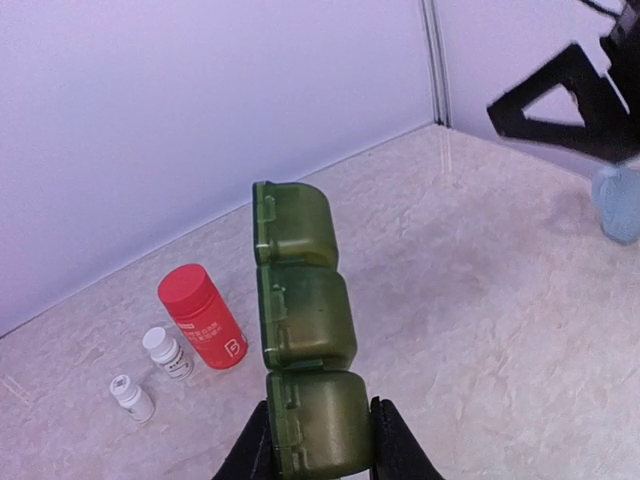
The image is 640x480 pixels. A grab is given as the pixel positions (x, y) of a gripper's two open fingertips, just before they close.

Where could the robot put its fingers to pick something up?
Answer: [[121, 419], [151, 384]]

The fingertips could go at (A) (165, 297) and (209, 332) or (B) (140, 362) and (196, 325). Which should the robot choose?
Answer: A

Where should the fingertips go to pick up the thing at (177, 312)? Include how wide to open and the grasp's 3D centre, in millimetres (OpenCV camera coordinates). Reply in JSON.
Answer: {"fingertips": [[164, 325], [226, 285]], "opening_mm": 72, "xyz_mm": [-120, 62, 320]}

